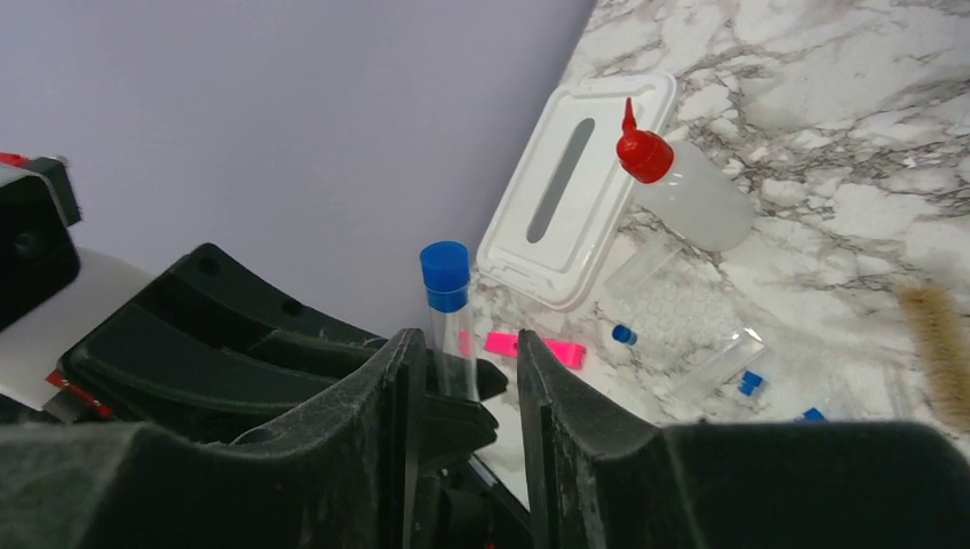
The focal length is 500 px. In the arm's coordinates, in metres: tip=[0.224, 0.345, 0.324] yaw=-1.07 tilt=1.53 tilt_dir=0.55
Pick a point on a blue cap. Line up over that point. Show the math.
Blue cap: at (446, 269)
Where the gripper would land: (470, 340)
Offset right in the image: about 0.019 m (as if seen from straight overhead; perspective puts the point's pixel left of the landing spot)
Offset up in the image: about 0.005 m
Image right, in the arm's axes = (cos(yaw), sin(yaw)) = (cos(-1.07), sin(-1.07)) = (0.480, -0.877)
Image up, in the arm's axes = (-sin(yaw), cos(yaw)) = (0.877, 0.480)
Move = offset right * image right + offset up * image up = 0.019 * (0.480, -0.877) + 0.005 * (0.877, 0.480) = (0.014, -0.014) m
Target = tip + move = (0.224, 0.345) + (0.014, -0.014) = (0.238, 0.331) m
Length of the move = sqrt(0.014^2 + (-0.014)^2) = 0.01980 m
Lined up before moving (within 0.02 m)? 0.01980 < 0.02, so yes
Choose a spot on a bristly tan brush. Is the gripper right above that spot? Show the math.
Bristly tan brush: at (924, 297)
Where the gripper would land: (470, 340)
Offset right in the image: about 0.093 m
Offset up in the image: about 0.099 m
Image right, in the arm's axes = (cos(yaw), sin(yaw)) = (cos(-1.07), sin(-1.07)) = (0.480, -0.877)
Image up, in the arm's axes = (-sin(yaw), cos(yaw)) = (0.877, 0.480)
Move = offset right * image right + offset up * image up = 0.093 * (0.480, -0.877) + 0.099 * (0.877, 0.480) = (0.131, -0.034) m
Target = tip + move = (0.224, 0.345) + (0.131, -0.034) = (0.355, 0.311) m
Length of the move = sqrt(0.131^2 + (-0.034)^2) = 0.135 m
Lined up (within 0.02 m)? 0.135 >= 0.02, so no
